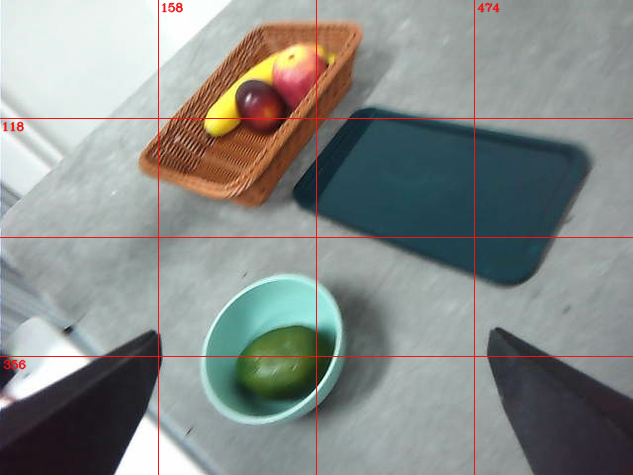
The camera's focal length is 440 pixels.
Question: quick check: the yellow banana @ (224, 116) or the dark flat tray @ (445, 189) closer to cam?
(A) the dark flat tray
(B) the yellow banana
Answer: A

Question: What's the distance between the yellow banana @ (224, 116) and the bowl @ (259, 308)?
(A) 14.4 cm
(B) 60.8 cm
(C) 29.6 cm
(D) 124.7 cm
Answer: C

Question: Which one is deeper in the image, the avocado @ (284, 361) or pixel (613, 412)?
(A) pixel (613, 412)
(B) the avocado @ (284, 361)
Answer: B

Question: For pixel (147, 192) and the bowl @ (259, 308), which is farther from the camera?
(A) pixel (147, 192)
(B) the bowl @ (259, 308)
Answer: A

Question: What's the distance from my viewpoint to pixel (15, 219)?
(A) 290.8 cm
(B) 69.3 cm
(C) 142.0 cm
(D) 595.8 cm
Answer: B

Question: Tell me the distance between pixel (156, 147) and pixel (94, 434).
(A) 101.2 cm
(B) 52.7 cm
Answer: B

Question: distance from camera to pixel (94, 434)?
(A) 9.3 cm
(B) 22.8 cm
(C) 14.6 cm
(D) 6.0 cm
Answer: A

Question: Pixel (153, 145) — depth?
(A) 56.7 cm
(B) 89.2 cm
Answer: A

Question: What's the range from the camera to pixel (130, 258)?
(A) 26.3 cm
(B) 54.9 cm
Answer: B

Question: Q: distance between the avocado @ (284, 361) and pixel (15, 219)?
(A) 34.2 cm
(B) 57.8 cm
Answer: B

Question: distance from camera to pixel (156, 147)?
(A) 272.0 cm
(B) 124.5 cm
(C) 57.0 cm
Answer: C

